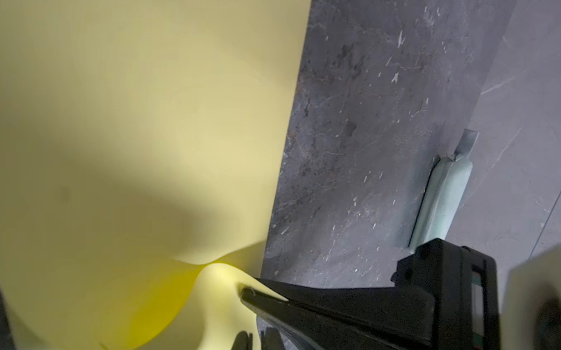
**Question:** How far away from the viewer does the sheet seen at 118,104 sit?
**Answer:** 6.8 centimetres.

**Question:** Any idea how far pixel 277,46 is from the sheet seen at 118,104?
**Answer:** 6.2 centimetres.

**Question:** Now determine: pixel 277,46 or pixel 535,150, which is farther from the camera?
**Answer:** Pixel 535,150.

